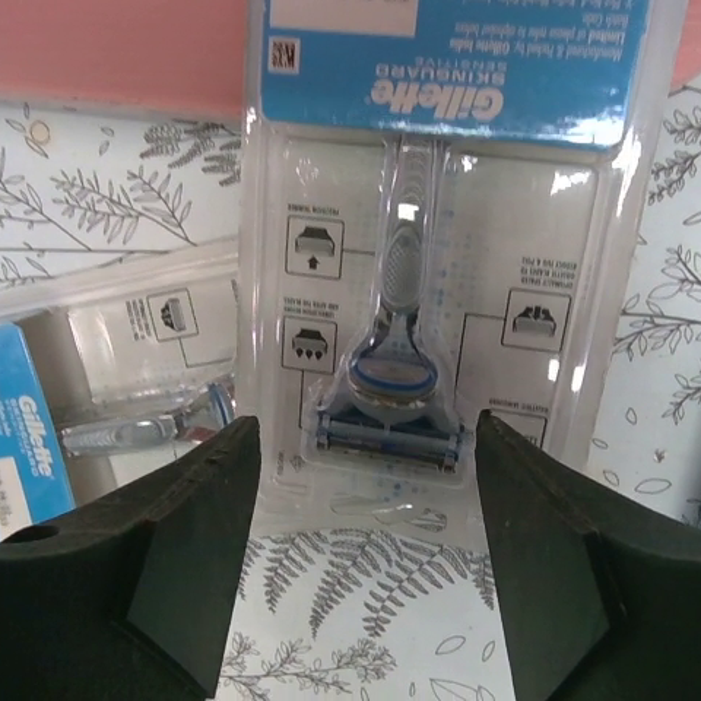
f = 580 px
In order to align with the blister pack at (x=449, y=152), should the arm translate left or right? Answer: right
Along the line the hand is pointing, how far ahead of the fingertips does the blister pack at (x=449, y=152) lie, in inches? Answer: 1.9
